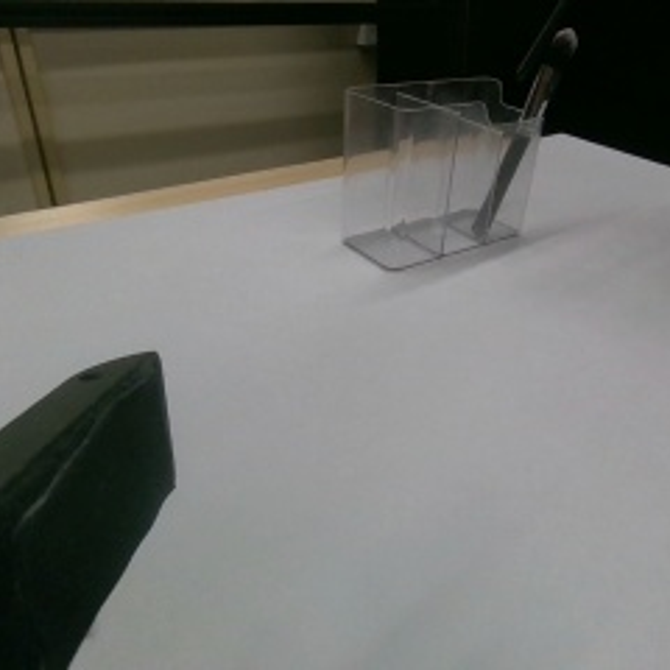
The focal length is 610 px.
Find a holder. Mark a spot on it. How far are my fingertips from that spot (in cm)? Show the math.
Where the fingertips would meet: at (443, 376), depth ≈ 11.4 cm
Holder: at (442, 146), depth ≈ 35.7 cm
Forward = object depth − fingertip depth = 35.7 − 11.4 = 24.3 cm
Right of the fingertips ≈ 2.0 cm
Down from the fingertips ≈ -11.9 cm
Total distance = √(forward² + right² + down²) = √(24.3² + 2.0² + (-11.9)²) = 27.1 cm
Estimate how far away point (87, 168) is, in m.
1.428
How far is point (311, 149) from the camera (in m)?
1.831
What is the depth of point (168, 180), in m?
1.578
